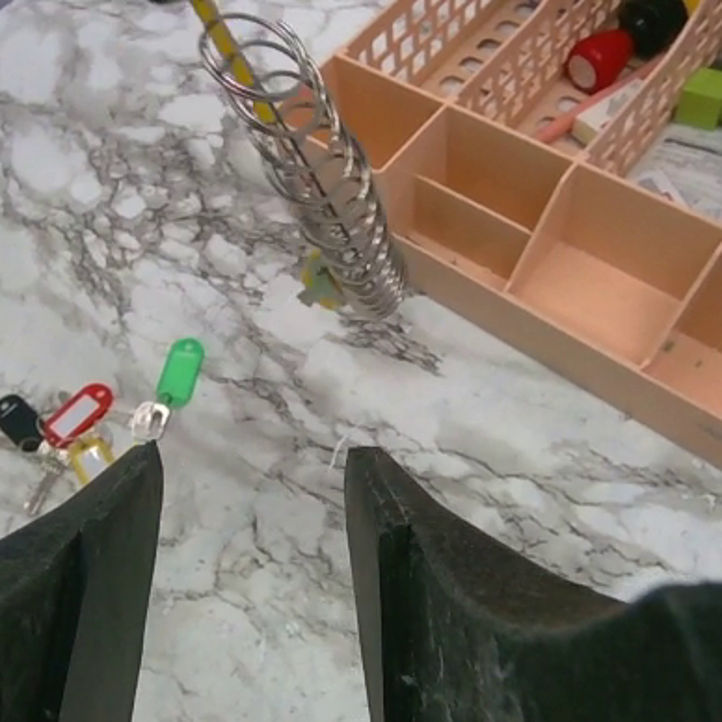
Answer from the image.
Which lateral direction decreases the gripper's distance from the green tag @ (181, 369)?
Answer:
Left
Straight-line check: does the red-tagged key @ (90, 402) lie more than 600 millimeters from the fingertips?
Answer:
No
